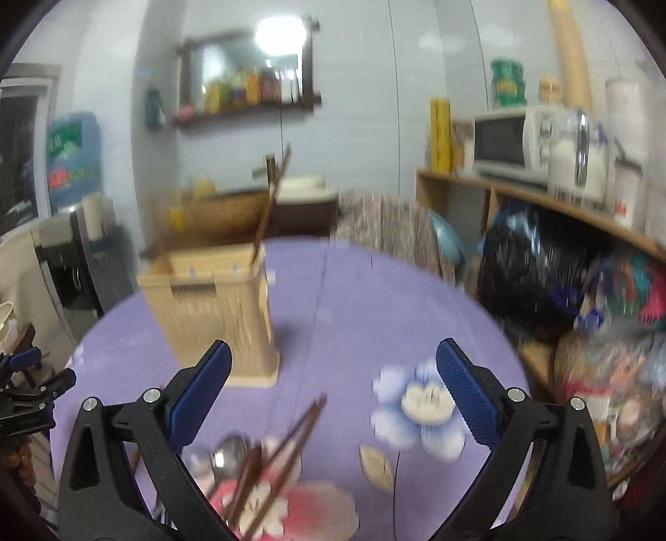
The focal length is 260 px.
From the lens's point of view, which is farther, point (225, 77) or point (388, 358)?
point (225, 77)

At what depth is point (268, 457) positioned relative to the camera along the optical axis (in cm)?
19.5

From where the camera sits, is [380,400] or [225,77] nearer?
[380,400]

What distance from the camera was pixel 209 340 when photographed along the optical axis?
0.827 ft

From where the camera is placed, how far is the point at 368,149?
1188 millimetres

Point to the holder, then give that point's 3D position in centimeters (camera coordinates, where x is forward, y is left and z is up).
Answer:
(217,316), at (23.8, 11.9, -4.9)

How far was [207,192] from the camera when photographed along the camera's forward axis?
1145 mm

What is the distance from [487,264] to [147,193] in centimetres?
133.0

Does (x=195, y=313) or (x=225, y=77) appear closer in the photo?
(x=195, y=313)

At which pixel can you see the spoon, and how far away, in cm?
(229,452), 18.1 cm

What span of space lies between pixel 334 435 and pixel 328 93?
1.333m

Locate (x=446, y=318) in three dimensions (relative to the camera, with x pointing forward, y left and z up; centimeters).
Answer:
(38.8, -18.5, -8.2)

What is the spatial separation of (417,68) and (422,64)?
4.7 centimetres

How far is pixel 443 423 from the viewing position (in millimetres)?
221

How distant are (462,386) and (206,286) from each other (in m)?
0.223

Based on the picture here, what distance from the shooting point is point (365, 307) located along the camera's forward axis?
434 mm

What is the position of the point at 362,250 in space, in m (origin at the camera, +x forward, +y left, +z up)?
(0.650, -0.074, 0.046)

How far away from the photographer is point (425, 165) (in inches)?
48.69

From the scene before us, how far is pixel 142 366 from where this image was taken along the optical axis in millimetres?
290
